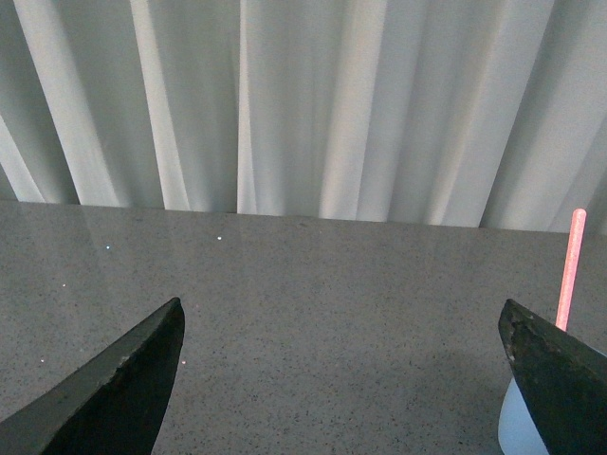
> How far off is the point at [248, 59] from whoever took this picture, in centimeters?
Somewhere near 52.5 cm.
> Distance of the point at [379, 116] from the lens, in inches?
Looks like 22.6 in.
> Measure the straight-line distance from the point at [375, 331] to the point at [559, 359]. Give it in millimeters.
I'd say 392 mm.
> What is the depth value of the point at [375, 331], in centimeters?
I'd say 45.8 cm.
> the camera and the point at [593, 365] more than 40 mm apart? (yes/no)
yes
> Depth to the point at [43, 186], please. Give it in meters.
0.688 m or so.
